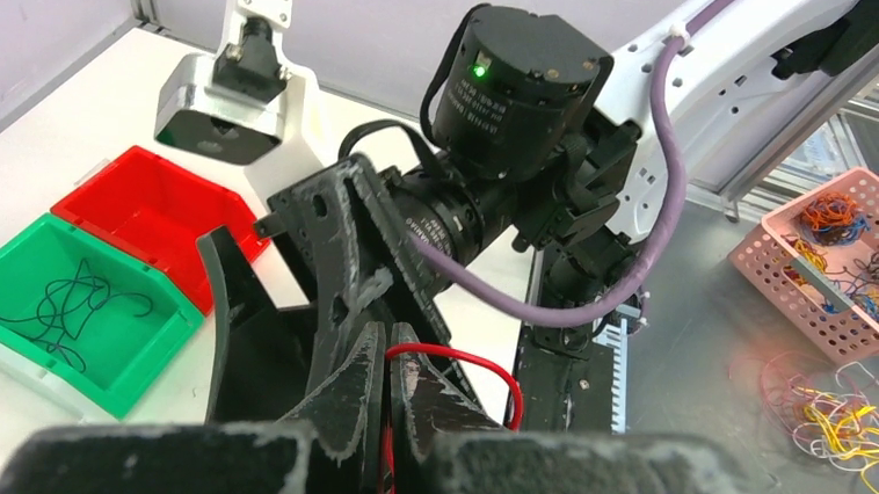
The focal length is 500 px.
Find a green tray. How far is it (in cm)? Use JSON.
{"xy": [122, 335], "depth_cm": 50.8}
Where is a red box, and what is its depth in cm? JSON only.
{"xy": [146, 206], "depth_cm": 60.0}
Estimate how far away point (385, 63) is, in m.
0.812
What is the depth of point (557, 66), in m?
0.192
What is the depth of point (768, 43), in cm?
28.5
